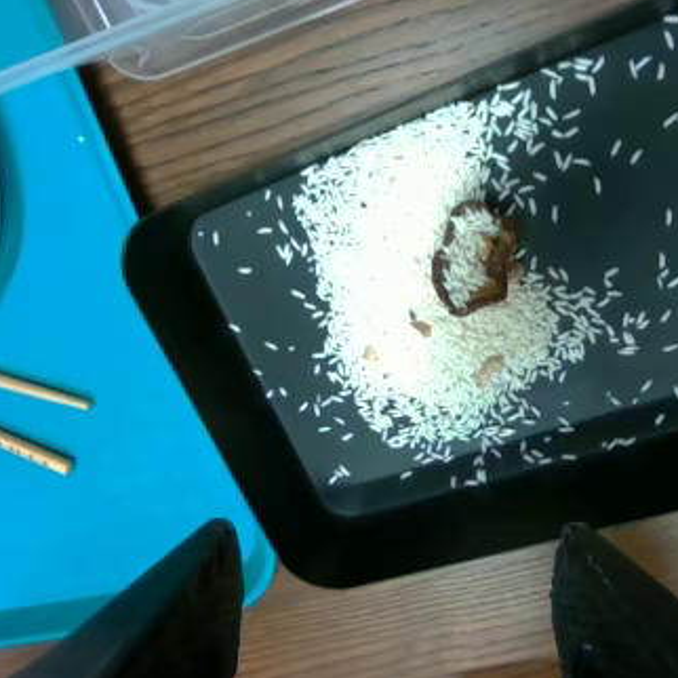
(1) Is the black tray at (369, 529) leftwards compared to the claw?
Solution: yes
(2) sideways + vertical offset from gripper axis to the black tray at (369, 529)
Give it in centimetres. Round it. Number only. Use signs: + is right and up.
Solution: -1, -17
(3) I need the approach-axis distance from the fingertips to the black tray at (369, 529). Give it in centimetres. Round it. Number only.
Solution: 19
